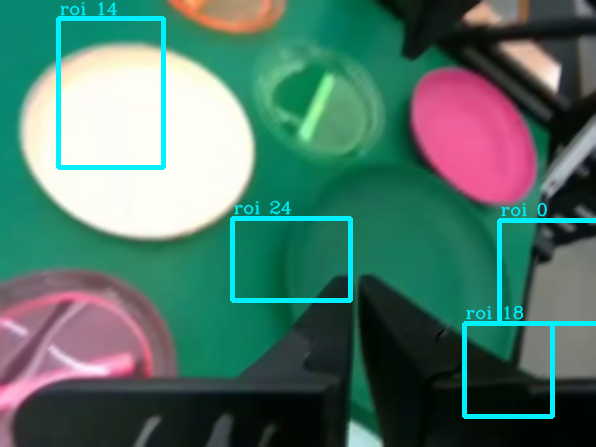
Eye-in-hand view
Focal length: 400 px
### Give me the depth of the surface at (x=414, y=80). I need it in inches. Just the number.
21.0

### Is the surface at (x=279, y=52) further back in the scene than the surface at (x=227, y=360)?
yes

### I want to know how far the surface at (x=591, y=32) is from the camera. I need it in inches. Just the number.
19.4

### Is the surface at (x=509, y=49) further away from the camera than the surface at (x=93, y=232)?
yes

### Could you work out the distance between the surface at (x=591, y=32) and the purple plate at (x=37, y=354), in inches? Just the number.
26.8

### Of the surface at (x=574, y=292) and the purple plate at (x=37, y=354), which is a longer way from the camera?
surface at (x=574, y=292)

